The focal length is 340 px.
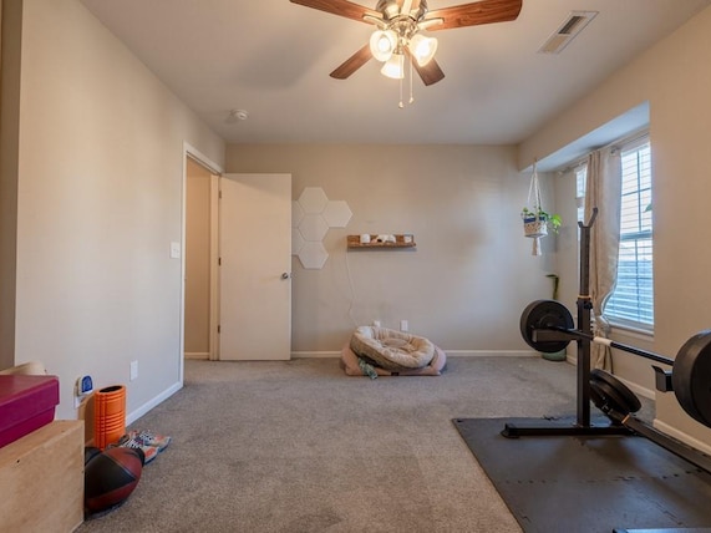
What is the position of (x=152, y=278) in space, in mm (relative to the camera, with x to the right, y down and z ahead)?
(-1514, 88, 2527)

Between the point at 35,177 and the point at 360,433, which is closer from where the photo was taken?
the point at 35,177

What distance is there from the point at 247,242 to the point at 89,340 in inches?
78.7

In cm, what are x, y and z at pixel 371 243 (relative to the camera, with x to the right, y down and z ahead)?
(19, -26, 386)

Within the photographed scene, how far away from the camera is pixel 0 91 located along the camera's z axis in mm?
1530

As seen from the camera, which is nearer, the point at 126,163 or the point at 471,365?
the point at 126,163

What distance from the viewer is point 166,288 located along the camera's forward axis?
8.87 feet

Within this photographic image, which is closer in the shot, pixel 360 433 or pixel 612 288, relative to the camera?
pixel 360 433

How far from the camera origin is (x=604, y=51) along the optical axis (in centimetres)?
225

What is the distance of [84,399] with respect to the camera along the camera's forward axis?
1.89 meters

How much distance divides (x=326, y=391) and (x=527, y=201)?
3167 mm

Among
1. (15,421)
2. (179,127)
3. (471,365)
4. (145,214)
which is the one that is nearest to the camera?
(15,421)

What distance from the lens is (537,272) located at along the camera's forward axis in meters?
4.00

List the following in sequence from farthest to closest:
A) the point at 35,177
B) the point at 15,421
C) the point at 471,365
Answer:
the point at 471,365, the point at 35,177, the point at 15,421

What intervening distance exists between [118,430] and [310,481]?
116cm

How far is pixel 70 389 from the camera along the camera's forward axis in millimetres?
1802

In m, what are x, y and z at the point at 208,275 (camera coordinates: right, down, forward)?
(-1.67, 0.11, 3.85)

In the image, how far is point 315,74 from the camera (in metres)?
2.53

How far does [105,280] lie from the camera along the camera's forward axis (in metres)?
2.05

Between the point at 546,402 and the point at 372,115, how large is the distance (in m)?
2.90

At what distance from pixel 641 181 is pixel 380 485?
3.13m

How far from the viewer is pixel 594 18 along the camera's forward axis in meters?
1.94

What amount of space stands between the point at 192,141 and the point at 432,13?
2.44 m
